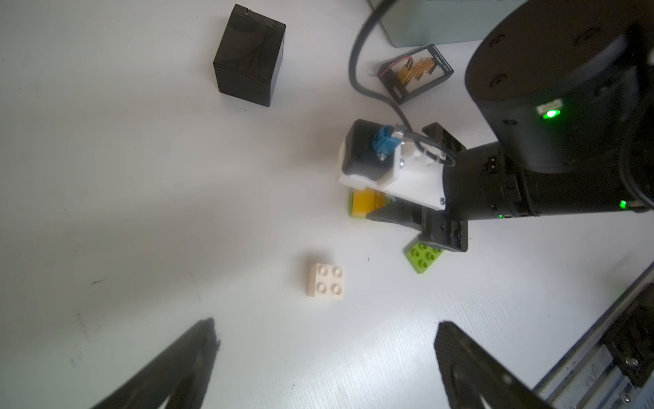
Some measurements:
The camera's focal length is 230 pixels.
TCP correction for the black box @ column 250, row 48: Left 93 mm, up 119 mm
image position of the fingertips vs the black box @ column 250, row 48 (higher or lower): Lower
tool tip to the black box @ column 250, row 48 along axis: 271 mm
